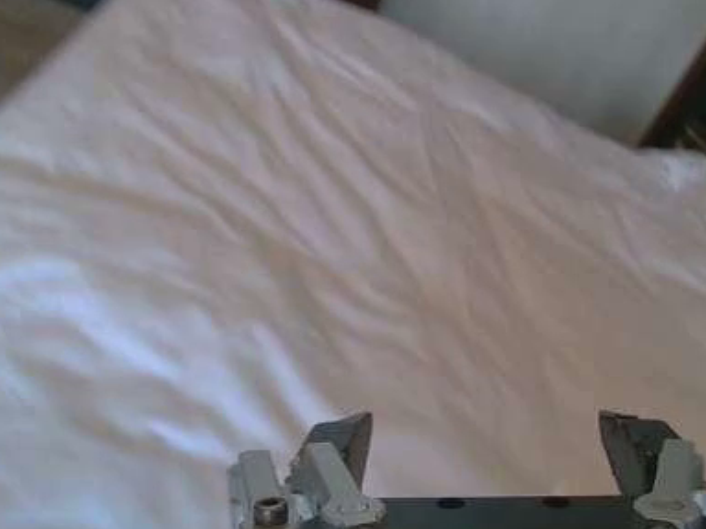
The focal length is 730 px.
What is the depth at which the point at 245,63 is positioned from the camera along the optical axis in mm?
949

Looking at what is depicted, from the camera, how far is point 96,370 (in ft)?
1.485

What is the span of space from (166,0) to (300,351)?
0.685 meters

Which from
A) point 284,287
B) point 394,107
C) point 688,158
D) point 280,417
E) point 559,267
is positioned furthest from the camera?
point 688,158

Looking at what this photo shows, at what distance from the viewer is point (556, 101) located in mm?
3510

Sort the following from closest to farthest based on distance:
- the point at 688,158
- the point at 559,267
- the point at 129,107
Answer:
1. the point at 129,107
2. the point at 559,267
3. the point at 688,158

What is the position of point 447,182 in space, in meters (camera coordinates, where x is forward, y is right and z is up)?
(0.916, 0.122, 0.104)

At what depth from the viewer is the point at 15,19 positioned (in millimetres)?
2256

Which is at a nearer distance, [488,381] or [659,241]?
[488,381]

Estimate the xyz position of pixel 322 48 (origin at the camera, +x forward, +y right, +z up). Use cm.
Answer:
(114.9, -4.4, 33.8)

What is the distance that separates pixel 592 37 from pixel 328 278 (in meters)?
3.164

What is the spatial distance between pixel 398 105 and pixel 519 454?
661mm

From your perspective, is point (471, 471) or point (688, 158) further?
point (688, 158)

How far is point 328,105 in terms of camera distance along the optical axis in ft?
3.157

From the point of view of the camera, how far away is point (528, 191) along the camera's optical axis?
102.2 centimetres

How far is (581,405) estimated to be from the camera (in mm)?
630

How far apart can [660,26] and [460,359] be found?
3.287 m

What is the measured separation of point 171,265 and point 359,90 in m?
0.591

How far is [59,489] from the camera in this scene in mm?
384

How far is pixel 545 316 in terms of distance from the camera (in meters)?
0.738

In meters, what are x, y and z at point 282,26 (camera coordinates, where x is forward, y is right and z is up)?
(1.148, -0.106, 0.370)

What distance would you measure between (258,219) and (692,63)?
3.398 m

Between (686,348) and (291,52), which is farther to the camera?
(291,52)
